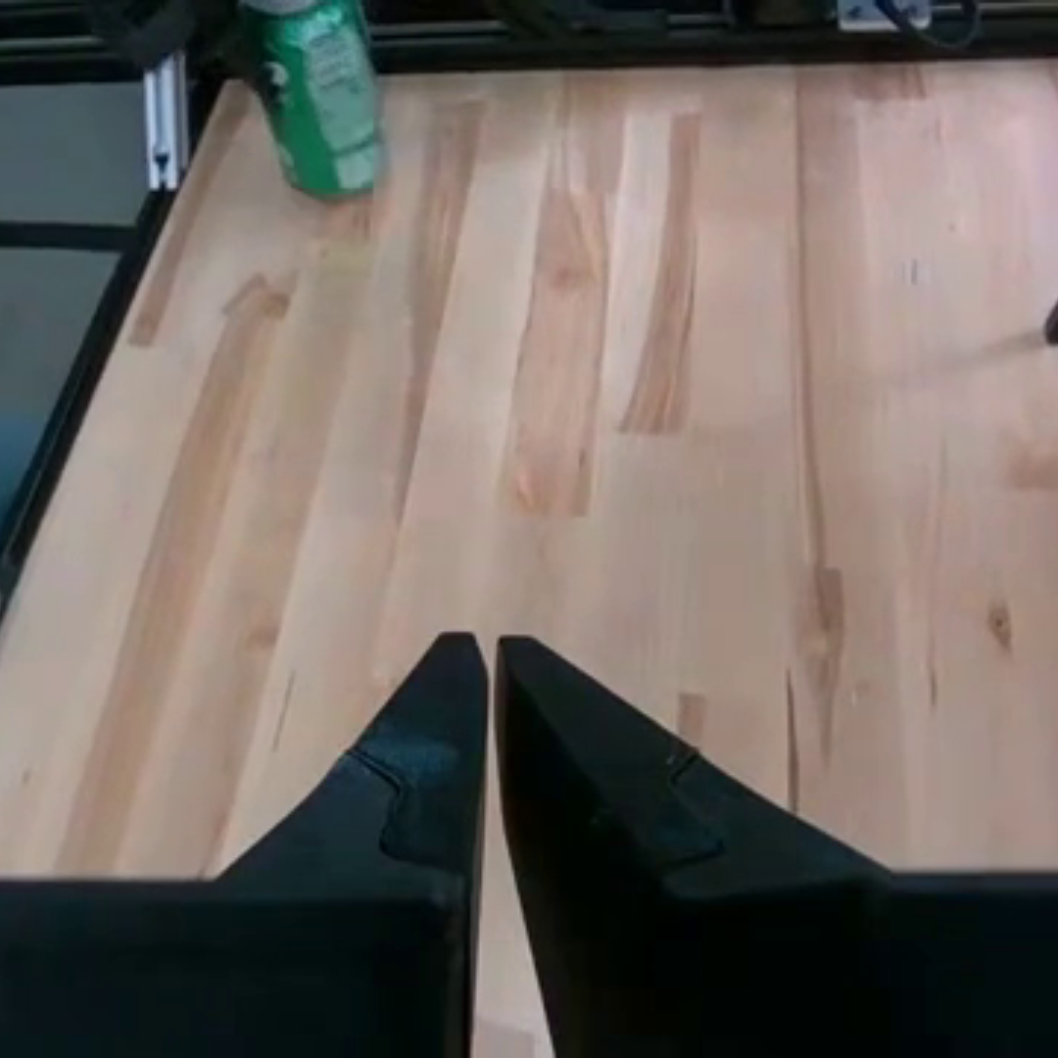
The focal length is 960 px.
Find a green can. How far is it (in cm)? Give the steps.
Pixel: (307, 42)
Endpoints: (265, 104), (375, 83)
Span in pixels = √((375 − 265)² + (104 − 83)²) = 112 px
True span ≈ 6.0 cm
Distance from the camera = focal length × true span / span in pixels = 960 × 6.0 / 112 = 51.4 cm
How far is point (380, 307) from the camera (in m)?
0.529
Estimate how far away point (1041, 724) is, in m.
0.367
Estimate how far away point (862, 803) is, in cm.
36.4
